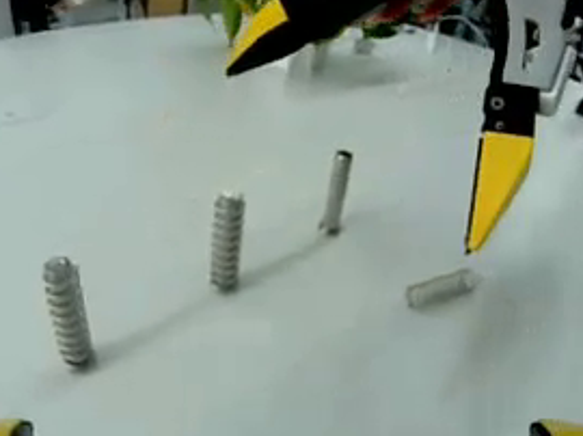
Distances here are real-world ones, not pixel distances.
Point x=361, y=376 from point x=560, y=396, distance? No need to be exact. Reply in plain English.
It's about 12 cm.

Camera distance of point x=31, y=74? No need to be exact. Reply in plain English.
Maybe 60 cm.

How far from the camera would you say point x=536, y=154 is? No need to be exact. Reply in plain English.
55 cm.

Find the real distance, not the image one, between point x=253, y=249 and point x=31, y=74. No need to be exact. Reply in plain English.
Roughly 54 cm in a straight line.

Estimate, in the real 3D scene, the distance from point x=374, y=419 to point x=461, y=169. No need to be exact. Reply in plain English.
approx 33 cm

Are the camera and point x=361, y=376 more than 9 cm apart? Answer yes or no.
yes

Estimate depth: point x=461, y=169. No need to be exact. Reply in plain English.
The depth is 45 cm.

